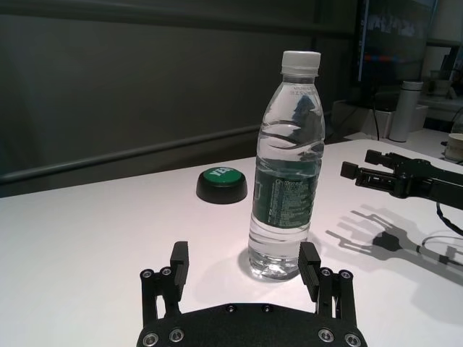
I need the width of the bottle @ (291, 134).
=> Close to 2.4 in.
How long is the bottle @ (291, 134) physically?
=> Best guess, 9.0 in.
